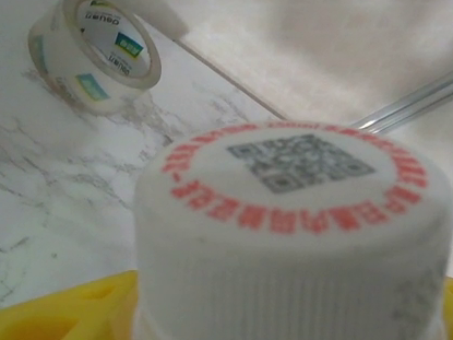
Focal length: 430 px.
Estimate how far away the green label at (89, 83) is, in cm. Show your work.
Actual span ≈ 2.6 cm
Opposite edges: (82, 74), (102, 100)
Span in pixels = √((102 - 82)² + (100 - 74)²) = 33 px
Distance from the camera = focal length × actual span / span in pixels = 430 × 2.6 / 33 = 33.9 cm
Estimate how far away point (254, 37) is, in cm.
58.8
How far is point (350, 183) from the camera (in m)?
0.067
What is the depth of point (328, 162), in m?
0.074
